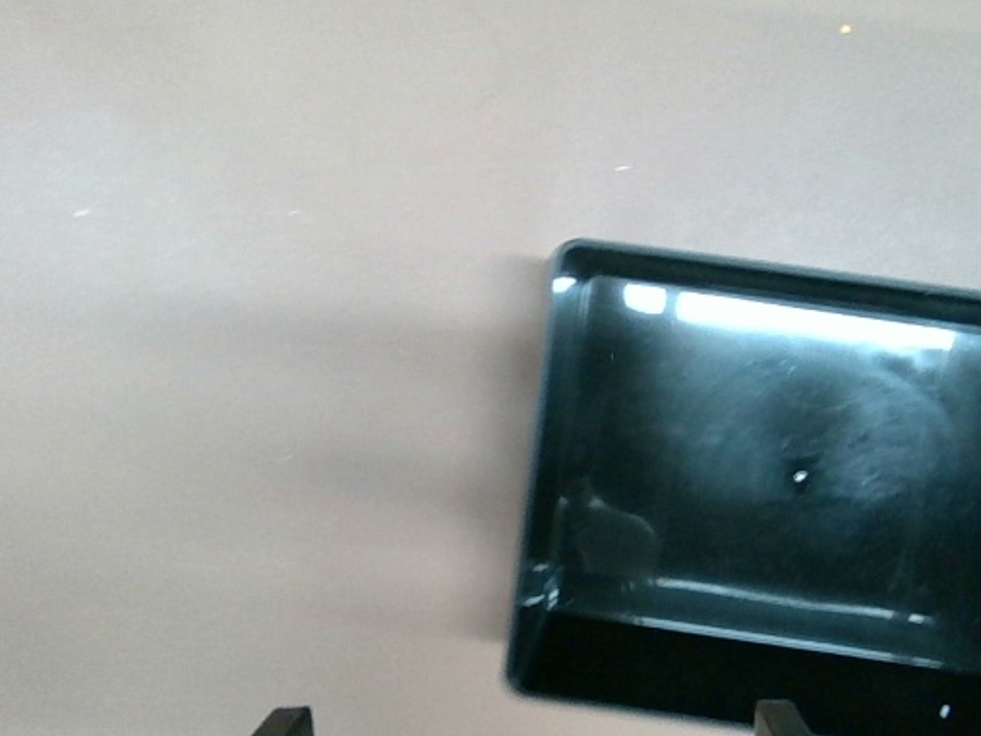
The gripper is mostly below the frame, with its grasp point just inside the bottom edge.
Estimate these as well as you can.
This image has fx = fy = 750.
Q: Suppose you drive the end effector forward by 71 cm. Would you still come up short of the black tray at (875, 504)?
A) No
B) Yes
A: A
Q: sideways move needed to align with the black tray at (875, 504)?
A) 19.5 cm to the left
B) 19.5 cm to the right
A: B
